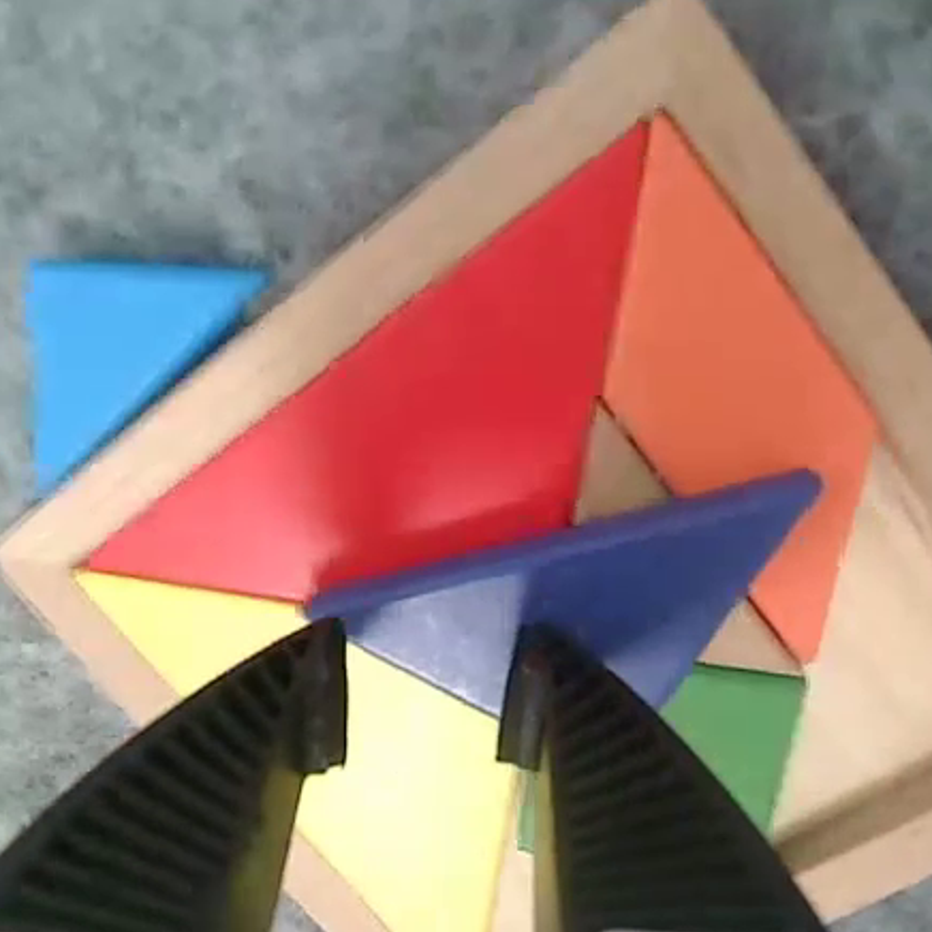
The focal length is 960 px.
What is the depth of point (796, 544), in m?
0.130
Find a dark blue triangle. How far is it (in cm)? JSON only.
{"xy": [642, 584], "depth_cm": 12.9}
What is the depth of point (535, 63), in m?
0.123
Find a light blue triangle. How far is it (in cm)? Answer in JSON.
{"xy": [120, 328], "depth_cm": 13.4}
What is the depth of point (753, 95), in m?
0.115
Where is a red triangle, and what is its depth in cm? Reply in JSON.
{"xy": [432, 445], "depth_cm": 13.2}
